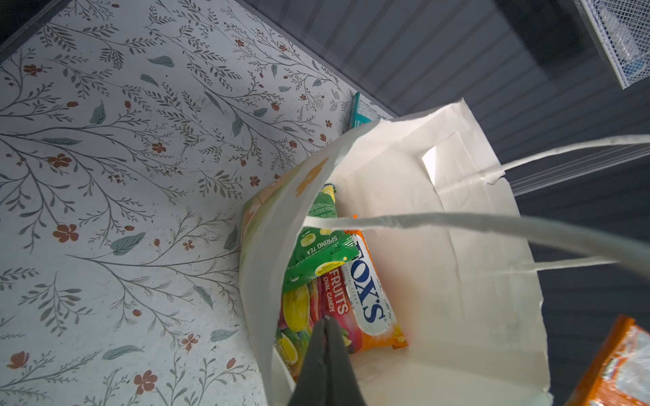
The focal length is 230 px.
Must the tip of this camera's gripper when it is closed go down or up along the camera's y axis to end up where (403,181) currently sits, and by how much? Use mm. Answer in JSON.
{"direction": "up", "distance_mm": 71}

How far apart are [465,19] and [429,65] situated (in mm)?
102

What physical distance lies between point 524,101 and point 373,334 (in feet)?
2.259

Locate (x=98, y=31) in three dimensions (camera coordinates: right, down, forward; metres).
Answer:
(-0.302, -0.215, 0.303)

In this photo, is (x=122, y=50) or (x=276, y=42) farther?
(x=276, y=42)

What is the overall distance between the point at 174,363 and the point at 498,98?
0.810m

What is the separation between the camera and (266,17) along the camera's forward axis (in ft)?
1.592

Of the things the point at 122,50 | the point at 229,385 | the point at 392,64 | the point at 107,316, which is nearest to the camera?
the point at 107,316

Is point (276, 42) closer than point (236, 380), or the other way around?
point (236, 380)

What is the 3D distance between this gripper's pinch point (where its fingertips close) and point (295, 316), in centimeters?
15.3

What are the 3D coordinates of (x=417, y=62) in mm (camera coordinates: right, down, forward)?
(219, -313, 539)

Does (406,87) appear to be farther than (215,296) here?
Yes

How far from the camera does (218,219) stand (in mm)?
315

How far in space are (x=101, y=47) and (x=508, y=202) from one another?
49.6cm

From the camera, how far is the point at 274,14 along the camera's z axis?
1.647 feet

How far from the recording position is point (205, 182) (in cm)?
31.9

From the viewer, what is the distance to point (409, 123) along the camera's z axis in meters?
0.171

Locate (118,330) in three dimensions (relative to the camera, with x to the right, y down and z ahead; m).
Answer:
(-0.212, 0.121, 0.233)

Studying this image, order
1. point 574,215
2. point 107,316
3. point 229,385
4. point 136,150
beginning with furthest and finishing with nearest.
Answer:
point 574,215 → point 136,150 → point 229,385 → point 107,316

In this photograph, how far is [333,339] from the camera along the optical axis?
0.080 meters

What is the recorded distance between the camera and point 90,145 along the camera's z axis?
0.866ft

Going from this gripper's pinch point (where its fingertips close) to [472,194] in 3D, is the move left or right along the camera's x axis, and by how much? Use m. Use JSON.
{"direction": "right", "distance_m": 0.126}

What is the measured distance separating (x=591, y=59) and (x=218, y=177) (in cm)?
77.0

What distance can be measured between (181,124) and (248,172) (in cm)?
10.8

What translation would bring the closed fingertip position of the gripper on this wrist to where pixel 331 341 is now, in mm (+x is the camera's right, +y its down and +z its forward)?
(3, -6, -14)

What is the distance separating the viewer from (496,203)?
18.6cm

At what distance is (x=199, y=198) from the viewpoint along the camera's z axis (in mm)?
310
